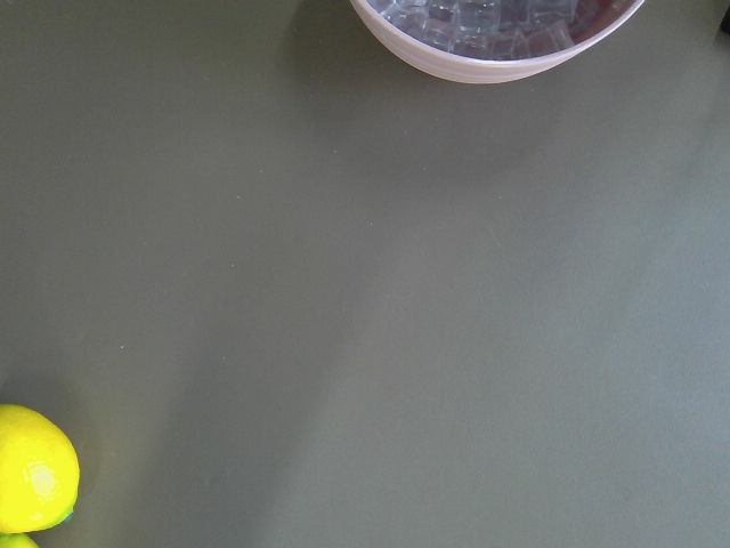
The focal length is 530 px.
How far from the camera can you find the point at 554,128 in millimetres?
378

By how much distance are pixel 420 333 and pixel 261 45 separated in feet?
0.779

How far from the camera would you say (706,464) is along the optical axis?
14.29 inches

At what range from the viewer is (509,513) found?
0.361 meters

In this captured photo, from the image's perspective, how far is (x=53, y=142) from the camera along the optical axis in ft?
1.242

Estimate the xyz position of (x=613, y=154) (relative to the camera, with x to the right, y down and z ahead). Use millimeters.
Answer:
(176, -84, 377)

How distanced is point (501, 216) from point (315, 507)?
0.240m

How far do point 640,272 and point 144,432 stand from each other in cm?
36.5

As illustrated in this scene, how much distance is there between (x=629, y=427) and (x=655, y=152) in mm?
195

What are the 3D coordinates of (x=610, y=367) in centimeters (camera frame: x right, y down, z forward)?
(17.0, 6.6, 36.7)

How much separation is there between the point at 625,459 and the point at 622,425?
2.3 centimetres

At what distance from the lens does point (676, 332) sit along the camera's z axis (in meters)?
0.369

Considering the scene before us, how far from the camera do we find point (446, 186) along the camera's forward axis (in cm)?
37.6

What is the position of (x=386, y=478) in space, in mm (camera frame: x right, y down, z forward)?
(14, 142, 363)

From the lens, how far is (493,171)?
14.83 inches

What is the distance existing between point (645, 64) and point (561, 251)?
0.494 ft

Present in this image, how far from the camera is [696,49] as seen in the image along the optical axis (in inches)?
15.05

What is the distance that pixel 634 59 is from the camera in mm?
382
